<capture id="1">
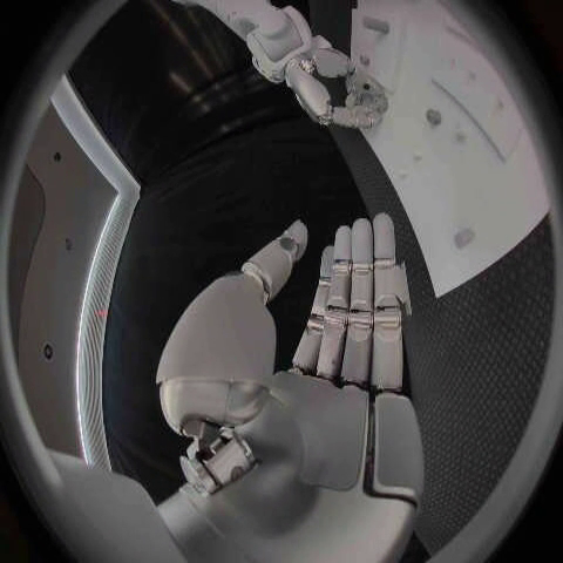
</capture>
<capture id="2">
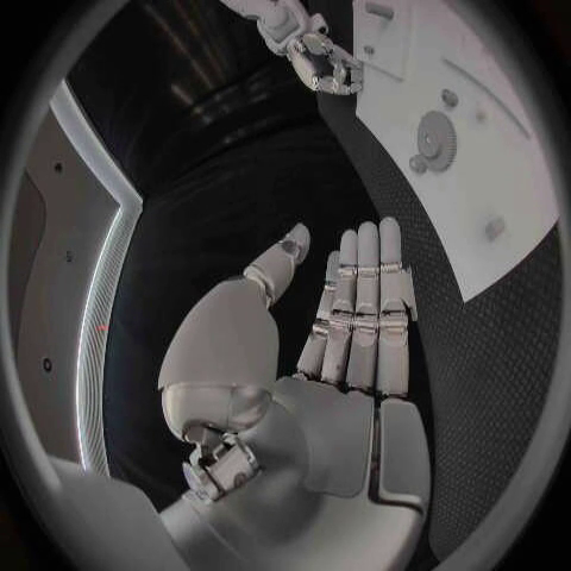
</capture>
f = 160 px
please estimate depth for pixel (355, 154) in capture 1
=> 35.7cm
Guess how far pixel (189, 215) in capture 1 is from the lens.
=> 102.0cm
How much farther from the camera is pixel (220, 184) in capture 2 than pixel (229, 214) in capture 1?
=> 22.2cm
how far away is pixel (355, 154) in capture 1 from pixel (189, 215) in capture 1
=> 111.1cm
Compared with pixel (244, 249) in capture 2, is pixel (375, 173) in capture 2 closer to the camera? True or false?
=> true
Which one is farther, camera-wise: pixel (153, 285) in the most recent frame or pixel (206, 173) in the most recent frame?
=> pixel (206, 173) in the most recent frame
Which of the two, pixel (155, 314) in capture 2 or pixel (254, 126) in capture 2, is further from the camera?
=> pixel (254, 126) in capture 2
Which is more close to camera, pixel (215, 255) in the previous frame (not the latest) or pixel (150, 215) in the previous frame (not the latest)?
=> pixel (215, 255) in the previous frame (not the latest)
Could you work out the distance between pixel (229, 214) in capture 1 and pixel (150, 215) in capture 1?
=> 96.1cm
